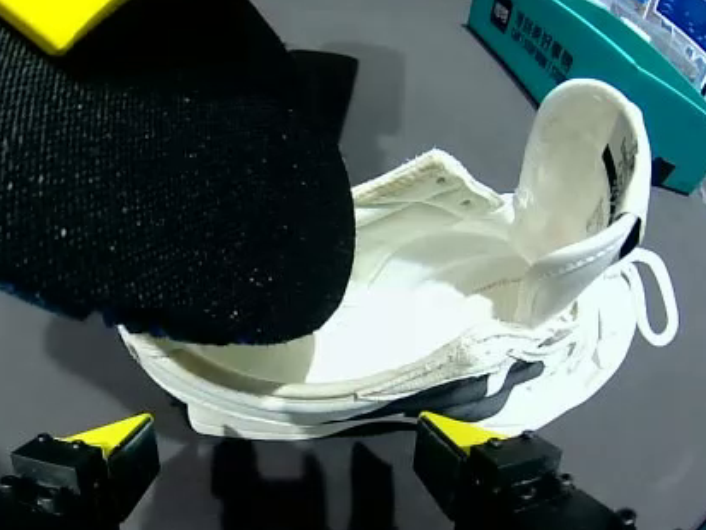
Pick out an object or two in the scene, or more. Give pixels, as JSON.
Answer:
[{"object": "shoe", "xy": [484, 282]}]

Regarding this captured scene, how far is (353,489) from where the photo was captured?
165 mm

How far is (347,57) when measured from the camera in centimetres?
39.2

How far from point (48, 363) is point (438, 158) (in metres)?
0.255

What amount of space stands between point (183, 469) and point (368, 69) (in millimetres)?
420

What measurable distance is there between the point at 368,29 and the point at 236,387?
0.522 m

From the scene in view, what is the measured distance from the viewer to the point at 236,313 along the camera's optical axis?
5.8 cm

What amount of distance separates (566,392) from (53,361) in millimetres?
312

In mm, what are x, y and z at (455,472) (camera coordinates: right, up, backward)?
(28, -51, -79)

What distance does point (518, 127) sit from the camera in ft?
1.162

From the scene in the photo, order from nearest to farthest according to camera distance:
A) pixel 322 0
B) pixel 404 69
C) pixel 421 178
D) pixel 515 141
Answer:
pixel 421 178
pixel 515 141
pixel 404 69
pixel 322 0

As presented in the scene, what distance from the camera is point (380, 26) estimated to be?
0.467 meters

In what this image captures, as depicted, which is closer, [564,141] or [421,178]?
[564,141]

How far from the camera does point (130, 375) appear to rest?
0.179 meters

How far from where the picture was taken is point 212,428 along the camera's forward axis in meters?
0.162

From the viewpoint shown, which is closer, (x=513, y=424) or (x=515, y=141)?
(x=513, y=424)

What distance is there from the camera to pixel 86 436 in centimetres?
6.8

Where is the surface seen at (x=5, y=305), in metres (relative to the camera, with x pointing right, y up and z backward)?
(-0.267, -0.026, -0.185)
